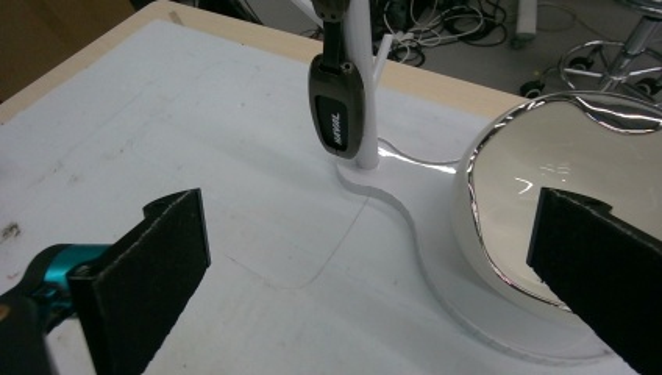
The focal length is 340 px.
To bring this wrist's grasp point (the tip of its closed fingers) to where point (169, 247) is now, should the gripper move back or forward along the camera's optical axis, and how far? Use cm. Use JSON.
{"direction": "back", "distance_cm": 3.9}

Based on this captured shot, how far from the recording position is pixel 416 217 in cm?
27.4

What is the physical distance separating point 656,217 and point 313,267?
0.746ft

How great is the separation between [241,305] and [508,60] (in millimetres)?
1485

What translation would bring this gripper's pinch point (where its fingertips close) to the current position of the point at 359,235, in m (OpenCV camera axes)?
(0.016, 0.034, 0.174)

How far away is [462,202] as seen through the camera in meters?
0.200

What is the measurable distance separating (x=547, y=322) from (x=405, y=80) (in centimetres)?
29.2

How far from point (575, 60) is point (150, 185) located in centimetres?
147.1

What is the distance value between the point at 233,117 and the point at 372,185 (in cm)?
18.7

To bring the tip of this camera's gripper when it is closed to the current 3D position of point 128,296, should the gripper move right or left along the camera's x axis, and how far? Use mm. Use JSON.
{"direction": "left", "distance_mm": 45}

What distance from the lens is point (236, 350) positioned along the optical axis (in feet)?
0.809

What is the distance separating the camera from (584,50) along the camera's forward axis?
4.255 feet

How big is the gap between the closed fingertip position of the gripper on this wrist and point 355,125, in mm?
137

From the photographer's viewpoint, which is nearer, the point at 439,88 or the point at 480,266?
the point at 480,266

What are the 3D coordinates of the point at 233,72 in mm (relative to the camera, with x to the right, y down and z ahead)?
(-123, -145, 430)

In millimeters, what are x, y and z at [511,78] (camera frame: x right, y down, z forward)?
(700, -419, 1307)

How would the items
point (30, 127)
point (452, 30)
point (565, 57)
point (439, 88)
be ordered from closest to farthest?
point (439, 88) → point (30, 127) → point (565, 57) → point (452, 30)

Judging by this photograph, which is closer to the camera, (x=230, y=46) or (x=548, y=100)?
(x=548, y=100)

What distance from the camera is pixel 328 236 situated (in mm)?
289

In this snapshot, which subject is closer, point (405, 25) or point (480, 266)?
point (480, 266)

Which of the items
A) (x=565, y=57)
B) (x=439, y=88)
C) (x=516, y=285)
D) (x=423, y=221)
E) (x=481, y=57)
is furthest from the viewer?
(x=481, y=57)

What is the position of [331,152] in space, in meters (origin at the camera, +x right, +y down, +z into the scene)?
(0.001, -0.027, 0.267)

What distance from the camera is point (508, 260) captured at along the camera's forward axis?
0.730 ft

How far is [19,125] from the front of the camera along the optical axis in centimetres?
43.0

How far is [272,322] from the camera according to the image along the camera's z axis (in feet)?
0.836

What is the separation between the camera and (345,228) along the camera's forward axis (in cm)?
29.1

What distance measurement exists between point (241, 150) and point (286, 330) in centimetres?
18.8
